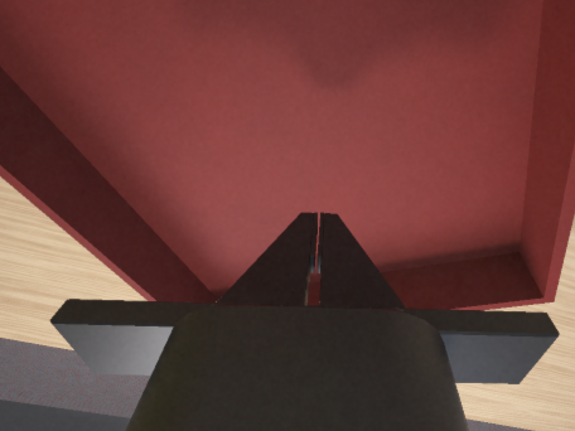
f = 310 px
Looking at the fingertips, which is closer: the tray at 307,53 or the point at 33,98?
the tray at 307,53
